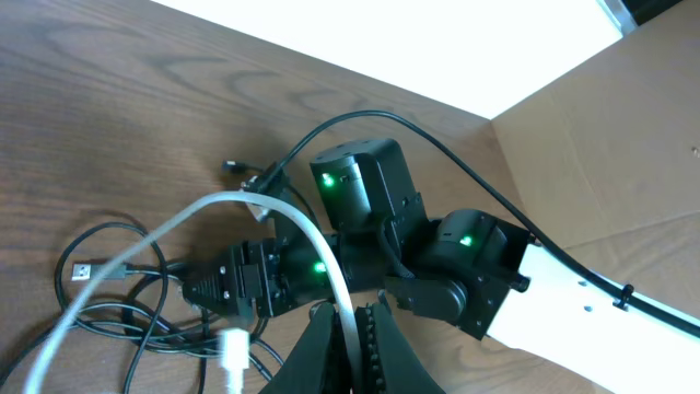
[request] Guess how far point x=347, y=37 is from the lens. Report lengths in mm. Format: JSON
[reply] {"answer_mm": 616}
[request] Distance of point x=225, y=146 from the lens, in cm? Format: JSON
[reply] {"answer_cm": 45.4}
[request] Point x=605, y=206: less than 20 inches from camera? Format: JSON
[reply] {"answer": false}
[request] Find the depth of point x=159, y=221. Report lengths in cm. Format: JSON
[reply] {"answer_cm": 37.0}
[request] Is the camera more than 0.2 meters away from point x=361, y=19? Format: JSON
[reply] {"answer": true}
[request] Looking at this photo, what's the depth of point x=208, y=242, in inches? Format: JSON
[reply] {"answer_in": 15.5}
